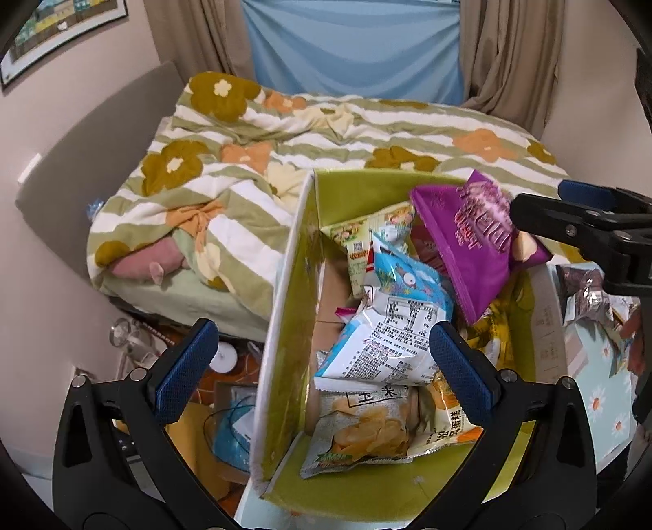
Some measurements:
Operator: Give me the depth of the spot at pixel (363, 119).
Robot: 90.5 centimetres
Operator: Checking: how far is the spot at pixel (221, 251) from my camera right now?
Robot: 57.3 centimetres
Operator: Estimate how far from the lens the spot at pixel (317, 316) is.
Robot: 30.2 centimetres
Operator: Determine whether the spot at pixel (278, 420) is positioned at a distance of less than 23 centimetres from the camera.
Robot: yes
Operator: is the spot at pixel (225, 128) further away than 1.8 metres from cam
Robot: no
